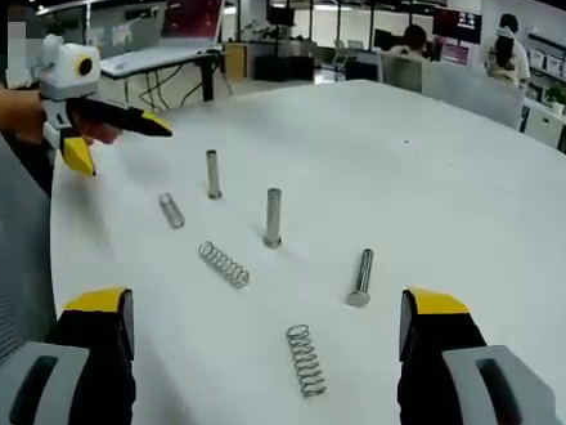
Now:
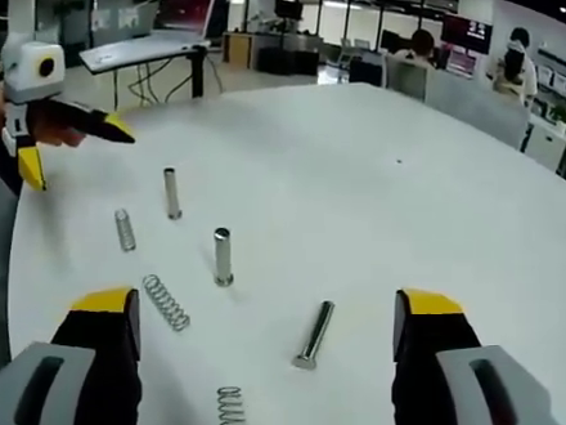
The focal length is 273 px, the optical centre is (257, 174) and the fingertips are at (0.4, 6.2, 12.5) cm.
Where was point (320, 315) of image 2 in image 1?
[363, 261]
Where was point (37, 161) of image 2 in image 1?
[86, 150]
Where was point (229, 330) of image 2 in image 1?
[286, 281]
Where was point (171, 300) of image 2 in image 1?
[229, 261]
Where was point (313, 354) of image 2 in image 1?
[365, 289]
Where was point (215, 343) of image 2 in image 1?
[275, 292]
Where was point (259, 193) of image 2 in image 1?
[288, 173]
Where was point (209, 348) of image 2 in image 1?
[270, 297]
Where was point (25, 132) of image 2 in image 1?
[68, 124]
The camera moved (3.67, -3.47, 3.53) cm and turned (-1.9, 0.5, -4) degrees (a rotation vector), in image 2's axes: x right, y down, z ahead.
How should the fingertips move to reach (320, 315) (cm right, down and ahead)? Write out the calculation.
Same point in image 1: (363, 261)
Lens distortion: too large to triangulate
Depth ≈ 18.6 cm
Right of the camera ≈ 4.9 cm
Down from the camera ≈ 10.9 cm
Offset = (right, down, depth) - fingertips = (4.9, 10.9, 18.6) - (0.4, 6.2, 12.5) = (4.5, 4.7, 6.1) cm
Between the fingers? no
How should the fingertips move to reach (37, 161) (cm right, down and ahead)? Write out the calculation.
Same point in image 1: (86, 150)
Lens distortion: too large to triangulate
Depth ≈ 18.7 cm
Right of the camera ≈ -19.8 cm
Down from the camera ≈ -1.1 cm
Offset = (right, down, depth) - fingertips = (-19.8, -1.1, 18.7) - (0.4, 6.2, 12.5) = (-20.2, -7.3, 6.2) cm
Between the fingers? no
